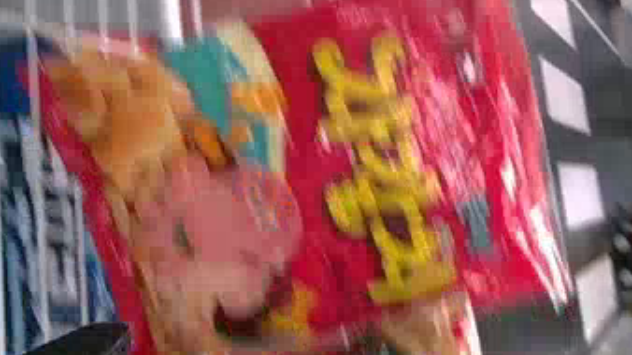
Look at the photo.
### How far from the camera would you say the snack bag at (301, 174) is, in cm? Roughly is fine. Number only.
35

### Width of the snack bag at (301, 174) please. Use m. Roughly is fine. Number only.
0.16

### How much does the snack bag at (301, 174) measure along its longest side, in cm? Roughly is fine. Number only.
23

